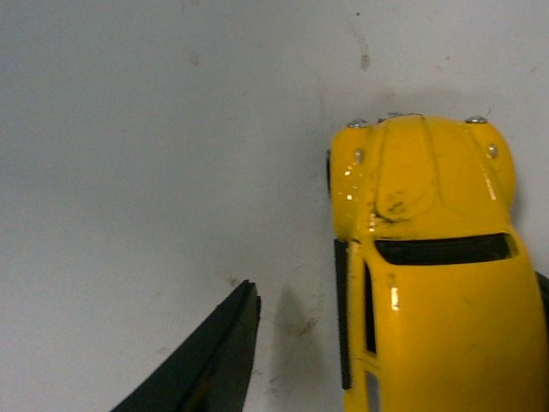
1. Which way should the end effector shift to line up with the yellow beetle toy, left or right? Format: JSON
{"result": "right"}
